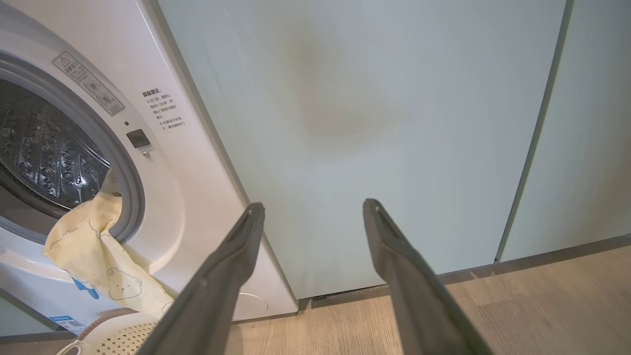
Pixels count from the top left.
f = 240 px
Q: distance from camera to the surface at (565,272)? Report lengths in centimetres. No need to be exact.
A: 51
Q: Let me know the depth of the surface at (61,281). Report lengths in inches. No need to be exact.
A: 17
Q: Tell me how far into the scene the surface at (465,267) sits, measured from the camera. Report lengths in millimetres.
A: 489
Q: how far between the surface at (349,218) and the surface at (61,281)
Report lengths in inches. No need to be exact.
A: 23
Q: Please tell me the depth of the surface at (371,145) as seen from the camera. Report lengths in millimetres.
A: 315
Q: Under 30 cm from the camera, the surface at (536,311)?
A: no
